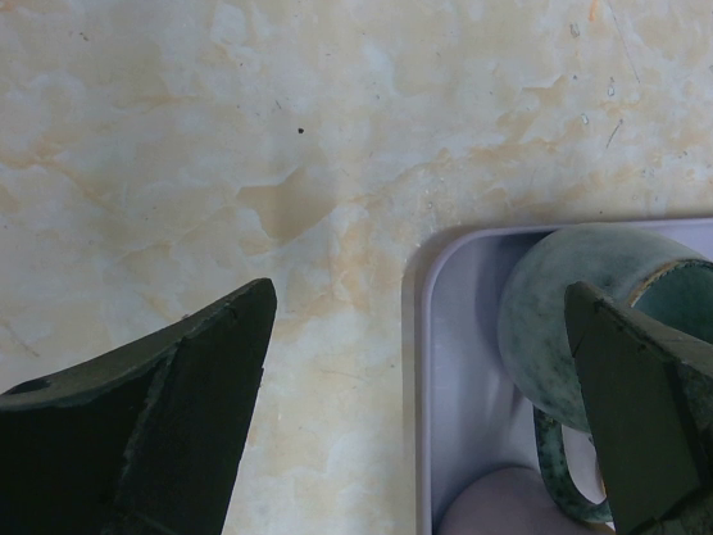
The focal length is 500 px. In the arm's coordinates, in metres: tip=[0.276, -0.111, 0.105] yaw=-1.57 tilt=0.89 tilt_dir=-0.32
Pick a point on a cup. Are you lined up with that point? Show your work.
Cup: pixel (645, 270)
Going straight down, the gripper lands at: (353, 263)
Offset right in the picture: about 0.093 m
Offset up in the picture: about 0.001 m
Picture right, in the arm's axes = (cos(yaw), sin(yaw)) = (cos(-1.57), sin(-1.57)) = (0.001, -1.000)
Picture up, in the arm's axes = (-sin(yaw), cos(yaw)) = (1.000, 0.001)
Move = offset right * picture right + offset up * picture up = 0.093 * (0.001, -1.000) + 0.001 * (1.000, 0.001) = (0.001, -0.093) m
Target = tip + move = (0.276, -0.111) + (0.001, -0.093) = (0.277, -0.204) m
Distance to move = sqrt(0.001^2 + (-0.093)^2) = 0.093 m
Lined up (within 0.02 m)? 0.093 >= 0.02, so no
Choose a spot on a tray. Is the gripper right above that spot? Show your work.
Tray: pixel (477, 420)
Going straight down, the gripper lands at: (353, 263)
Offset right in the picture: about 0.067 m
Offset up in the picture: about -0.087 m
Picture right, in the arm's axes = (cos(yaw), sin(yaw)) = (cos(-1.57), sin(-1.57)) = (0.001, -1.000)
Picture up, in the arm's axes = (-sin(yaw), cos(yaw)) = (1.000, 0.001)
Move = offset right * picture right + offset up * picture up = 0.067 * (0.001, -1.000) + (-0.087) * (1.000, 0.001) = (-0.087, -0.067) m
Target = tip + move = (0.276, -0.111) + (-0.087, -0.067) = (0.189, -0.178) m
Distance to move = sqrt((-0.087)^2 + (-0.067)^2) = 0.110 m
Lined up (within 0.02 m)? 0.110 >= 0.02, so no
